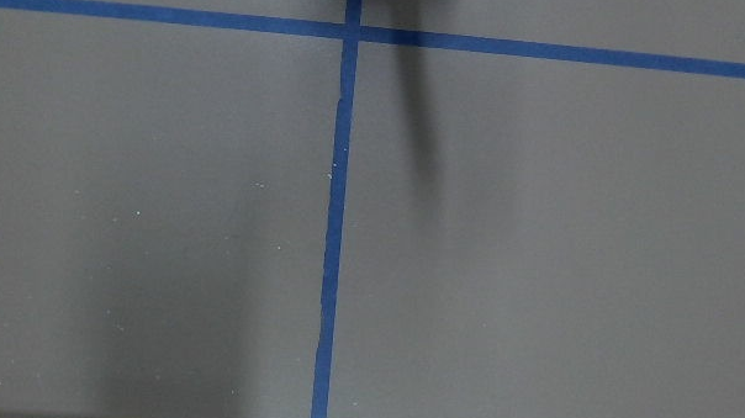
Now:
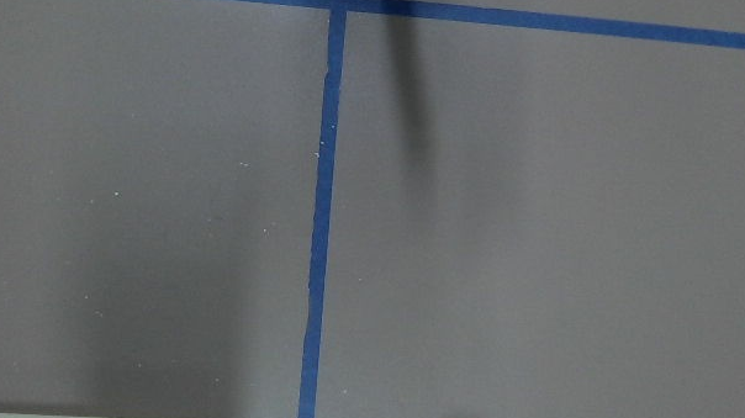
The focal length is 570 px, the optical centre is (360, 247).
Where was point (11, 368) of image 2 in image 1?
[35, 379]
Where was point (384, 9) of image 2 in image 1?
[394, 39]
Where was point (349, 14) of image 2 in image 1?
[361, 43]
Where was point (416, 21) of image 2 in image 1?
[424, 51]
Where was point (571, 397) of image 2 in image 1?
[574, 411]
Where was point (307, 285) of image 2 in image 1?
[320, 301]
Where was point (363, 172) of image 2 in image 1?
[373, 192]
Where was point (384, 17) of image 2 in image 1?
[394, 47]
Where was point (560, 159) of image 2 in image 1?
[562, 181]
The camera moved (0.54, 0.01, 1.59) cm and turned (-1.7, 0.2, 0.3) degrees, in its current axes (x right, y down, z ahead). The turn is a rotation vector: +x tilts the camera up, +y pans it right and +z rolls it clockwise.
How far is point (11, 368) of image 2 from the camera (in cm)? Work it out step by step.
In image 1: (35, 379)
Lens distortion: small
With the camera's turn undone = (35, 379) rotated by (1.7, -0.2, -0.3) degrees = (35, 363)
Shift in x = 35 - 11 = 24 px
Pixels from centre = 35 - 360 = -325 px
Depth = (focal length × move right - pixels from centre × move ahead) / shift = (570 × 0.54 - (-325) × 1.59) / 24 = (307.8 - (-516.75)) / 24 = 824.55 / 24 = 34.4 cm
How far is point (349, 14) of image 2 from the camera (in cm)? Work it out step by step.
In image 1: (361, 43)
Lens distortion: small
With the camera's turn undone = (361, 43) rotated by (1.7, -0.2, -0.3) degrees = (358, 24)
Shift in y = 24 - 14 = 10 px
Pixels from centre = 24 - 247 = -223 px
Depth = (focal length × move down - pixels from centre × move ahead) / shift = (570 × 0.01 - (-223) × 1.59) / 10 = (5.7 - (-354.57)) / 10 = 360.27 / 10 = 36.0 cm
